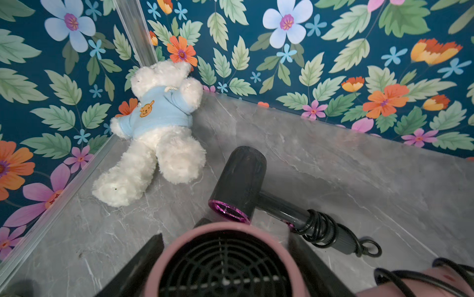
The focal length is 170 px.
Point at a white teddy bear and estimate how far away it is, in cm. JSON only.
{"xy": [157, 125], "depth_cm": 29.7}
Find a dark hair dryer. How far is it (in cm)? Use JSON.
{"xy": [237, 195], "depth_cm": 25.2}
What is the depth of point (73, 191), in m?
0.320
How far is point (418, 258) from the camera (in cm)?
27.7
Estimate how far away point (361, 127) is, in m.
0.422
